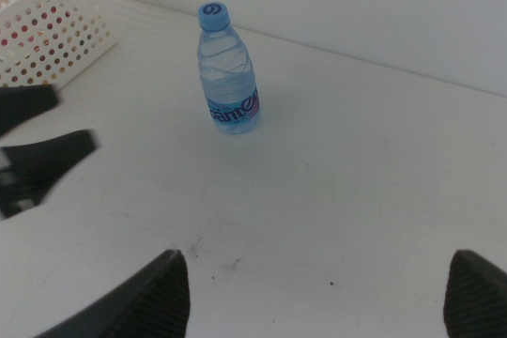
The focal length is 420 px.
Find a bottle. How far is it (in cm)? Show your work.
Position in the image: (228, 80)
Edge pixels: (200, 73), (250, 62)
Span in the image = √((250 - 200)² + (73 - 62)²) = 51 px
True span ≈ 6.1 cm
Depth = focal length · true span / span in the image = 420 · 6.1 / 51 = 50.2 cm
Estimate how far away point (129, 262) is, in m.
0.46
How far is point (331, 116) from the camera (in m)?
0.58
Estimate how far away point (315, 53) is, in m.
0.66
